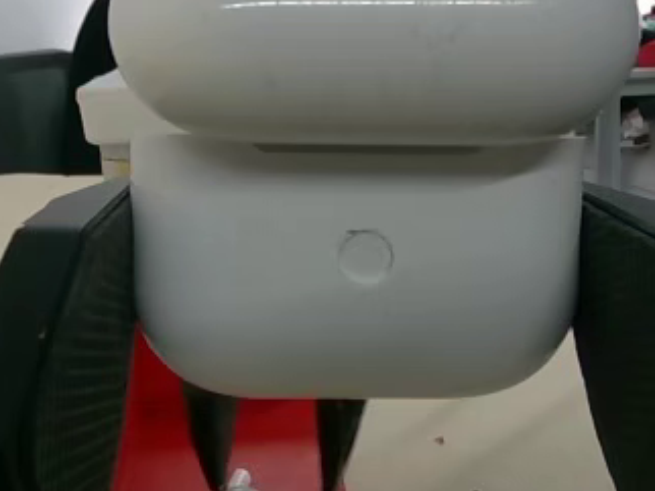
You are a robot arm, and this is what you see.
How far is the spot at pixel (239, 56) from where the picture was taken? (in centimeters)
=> 7.4
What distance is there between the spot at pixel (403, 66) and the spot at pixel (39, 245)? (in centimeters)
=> 3.8
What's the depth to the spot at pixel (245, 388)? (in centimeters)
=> 9.2
